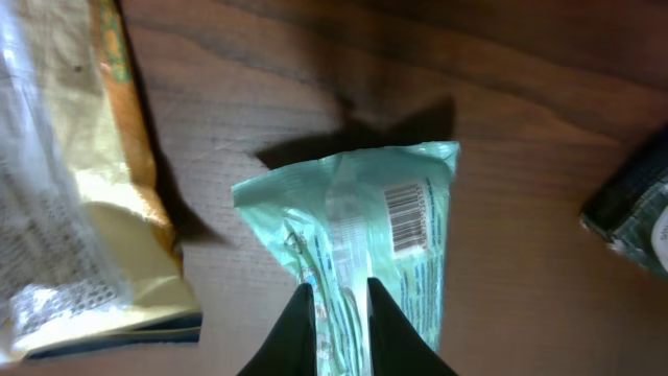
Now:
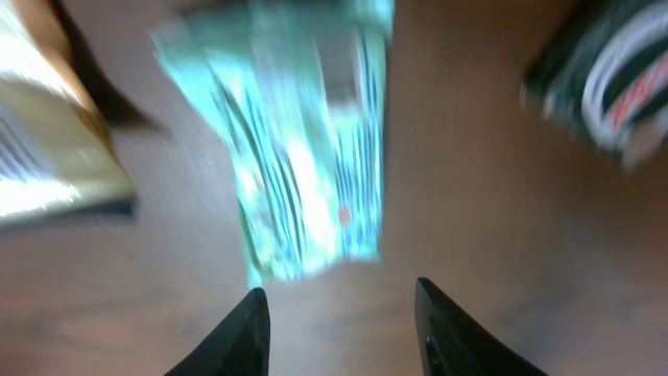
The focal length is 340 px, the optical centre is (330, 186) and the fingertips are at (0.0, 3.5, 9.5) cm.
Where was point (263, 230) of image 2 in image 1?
[324, 359]
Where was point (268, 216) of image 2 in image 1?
[329, 347]
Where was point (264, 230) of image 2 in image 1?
[325, 359]
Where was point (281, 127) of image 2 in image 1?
[348, 270]
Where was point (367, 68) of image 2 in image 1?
[433, 214]
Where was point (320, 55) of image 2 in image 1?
[390, 209]
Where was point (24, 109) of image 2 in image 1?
[114, 236]
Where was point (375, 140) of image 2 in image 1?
[439, 272]
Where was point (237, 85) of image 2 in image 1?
[307, 231]
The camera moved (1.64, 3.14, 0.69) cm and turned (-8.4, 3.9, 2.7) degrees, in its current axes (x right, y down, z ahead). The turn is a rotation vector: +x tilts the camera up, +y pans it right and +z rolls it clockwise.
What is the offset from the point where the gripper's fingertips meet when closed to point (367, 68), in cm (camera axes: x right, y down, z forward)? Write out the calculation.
In image 1: (433, 214)
Lens distortion: small
Corrected for the turn = (433, 214) rotated by (8.4, -3.9, -2.7) degrees = (408, 160)
Shift in y = 160 - 68 = 92 px
Pixels from centre = 160 - 186 = -26 px
Depth = (focal length * move down - pixels from centre * move ahead) / shift = (340 * 3.14 - (-26) * 0.69) / 92 = (1067.6 - (-17.94)) / 92 = 1085.54 / 92 = 11.8 cm
Right of the camera = (x - centre x) * depth / focal length = (367 - 330) * 11.8 / 340 = 1.3 cm
Down from the camera = (y - centre y) * depth / focal length = (68 - 186) * 11.8 / 340 = -4.1 cm
Offset = (right, down, depth) - fingertips = (1.3, -4.1, 11.8) - (0.0, 3.5, 9.5) = (1.3, -7.6, 2.3) cm
Is that point where the fingertips would close? no
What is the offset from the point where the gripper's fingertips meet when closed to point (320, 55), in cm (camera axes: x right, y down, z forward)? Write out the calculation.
In image 1: (390, 209)
Lens distortion: small
Corrected for the turn = (390, 209) rotated by (8.4, -3.9, -2.7) degrees = (366, 157)
Shift in y = 157 - 55 = 102 px
Pixels from centre = 157 - 186 = -29 px
Depth = (focal length * move down - pixels from centre * move ahead) / shift = (340 * 3.14 - (-29) * 0.69) / 102 = (1067.6 - (-20.01)) / 102 = 1087.61 / 102 = 10.7 cm
Right of the camera = (x - centre x) * depth / focal length = (320 - 330) * 10.7 / 340 = -0.3 cm
Down from the camera = (y - centre y) * depth / focal length = (55 - 186) * 10.7 / 340 = -4.1 cm
Offset = (right, down, depth) - fingertips = (-0.3, -4.1, 10.7) - (0.0, 3.5, 9.5) = (-0.3, -7.6, 1.2) cm
Is that point where the fingertips would close? no
